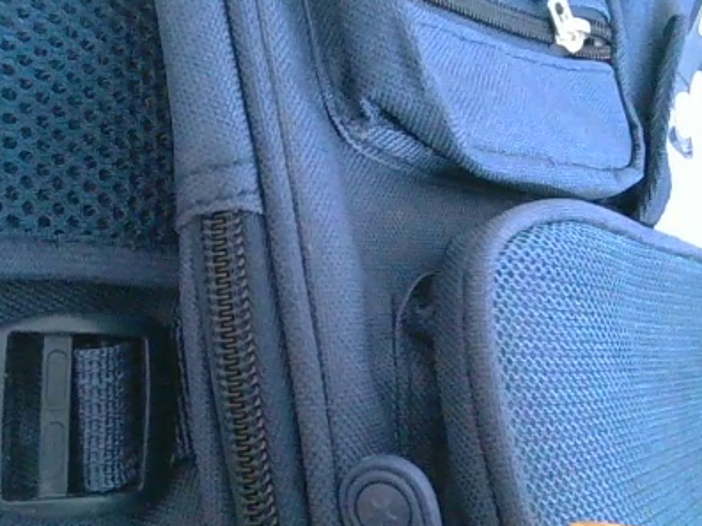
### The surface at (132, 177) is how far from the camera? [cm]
11.3 centimeters

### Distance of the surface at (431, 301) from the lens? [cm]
11.0 centimeters

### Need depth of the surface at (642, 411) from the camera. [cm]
13.6 centimeters

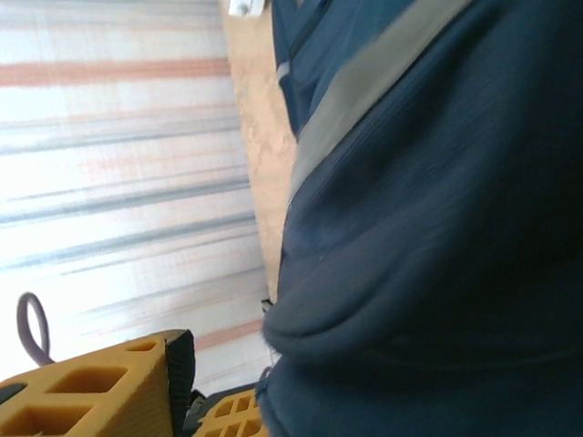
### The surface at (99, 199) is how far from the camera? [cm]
60.6 centimeters

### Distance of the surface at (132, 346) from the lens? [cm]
8.0 centimeters

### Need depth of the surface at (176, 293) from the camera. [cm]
66.8 centimeters

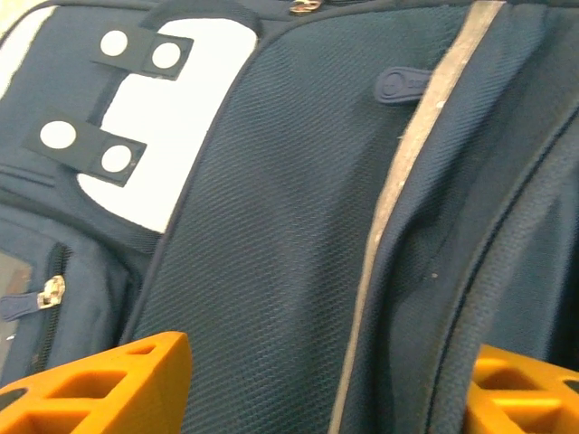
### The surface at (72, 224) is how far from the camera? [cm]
17.5 centimeters

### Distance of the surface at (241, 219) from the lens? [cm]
13.0 centimeters

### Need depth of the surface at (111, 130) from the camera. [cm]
17.9 centimeters

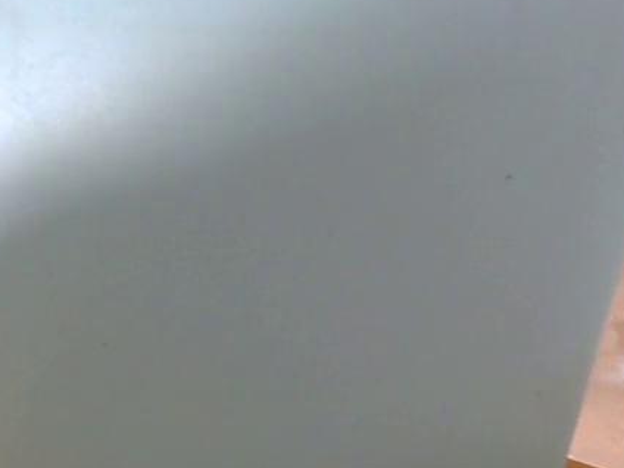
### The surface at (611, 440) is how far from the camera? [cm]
19.9 centimeters

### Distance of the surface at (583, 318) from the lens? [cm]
5.2 centimeters

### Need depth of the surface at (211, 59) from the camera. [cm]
4.3 centimeters

